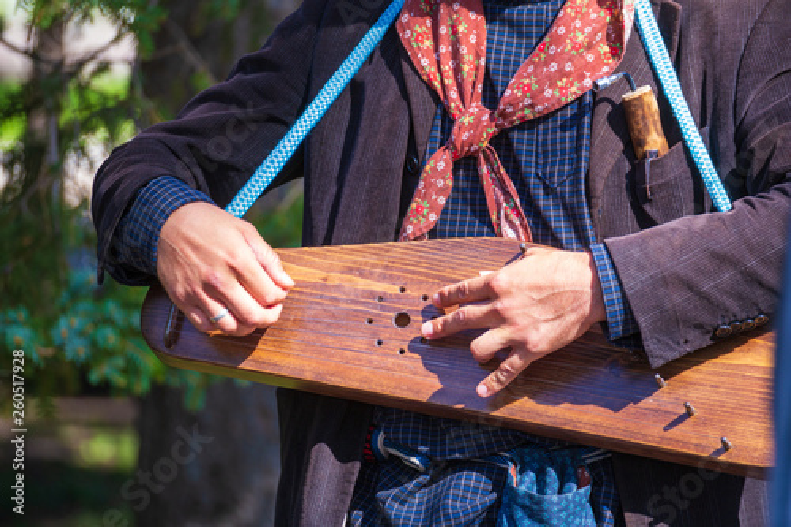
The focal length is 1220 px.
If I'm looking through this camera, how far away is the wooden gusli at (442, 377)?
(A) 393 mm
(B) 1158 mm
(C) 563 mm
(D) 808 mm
B

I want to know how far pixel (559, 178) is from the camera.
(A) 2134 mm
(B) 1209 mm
B

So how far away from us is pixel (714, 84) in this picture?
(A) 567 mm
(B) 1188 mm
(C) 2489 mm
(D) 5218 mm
B

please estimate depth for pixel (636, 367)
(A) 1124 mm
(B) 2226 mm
A

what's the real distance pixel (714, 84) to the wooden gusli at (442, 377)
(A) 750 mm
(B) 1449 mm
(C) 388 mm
C

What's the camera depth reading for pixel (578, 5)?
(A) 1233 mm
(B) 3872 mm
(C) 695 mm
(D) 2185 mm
A

